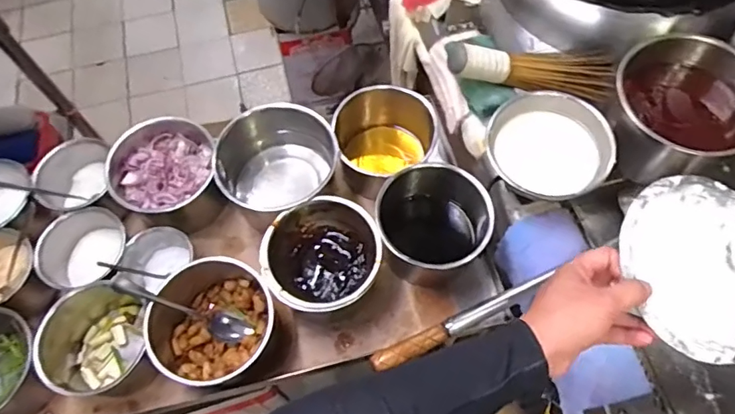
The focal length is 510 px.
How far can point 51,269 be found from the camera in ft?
2.494

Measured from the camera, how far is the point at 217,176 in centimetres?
73.0

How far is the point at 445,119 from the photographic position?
0.867 metres

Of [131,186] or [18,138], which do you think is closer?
[131,186]

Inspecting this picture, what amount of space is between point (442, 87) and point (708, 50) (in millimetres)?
380

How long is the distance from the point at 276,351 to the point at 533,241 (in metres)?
0.393

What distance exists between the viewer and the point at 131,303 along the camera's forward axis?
2.441 feet

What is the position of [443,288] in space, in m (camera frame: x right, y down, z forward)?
(0.110, 0.117, 0.738)

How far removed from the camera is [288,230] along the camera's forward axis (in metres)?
0.712

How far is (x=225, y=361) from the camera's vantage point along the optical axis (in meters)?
0.691

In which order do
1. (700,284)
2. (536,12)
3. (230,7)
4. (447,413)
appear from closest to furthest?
(447,413)
(700,284)
(536,12)
(230,7)

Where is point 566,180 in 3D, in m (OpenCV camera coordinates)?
(0.273, -0.037, 0.703)

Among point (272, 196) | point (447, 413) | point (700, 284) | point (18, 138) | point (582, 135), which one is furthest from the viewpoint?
point (18, 138)

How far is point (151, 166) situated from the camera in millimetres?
758

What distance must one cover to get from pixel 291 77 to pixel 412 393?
1.467m

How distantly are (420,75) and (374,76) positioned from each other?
66.8cm

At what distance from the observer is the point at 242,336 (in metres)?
0.689

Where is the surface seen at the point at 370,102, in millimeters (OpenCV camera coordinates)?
(4, -156, 765)

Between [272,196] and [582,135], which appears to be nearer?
[582,135]

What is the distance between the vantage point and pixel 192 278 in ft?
2.221

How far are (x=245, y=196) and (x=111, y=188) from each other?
19.2cm

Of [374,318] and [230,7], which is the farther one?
[230,7]

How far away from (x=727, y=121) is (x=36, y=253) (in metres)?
1.005
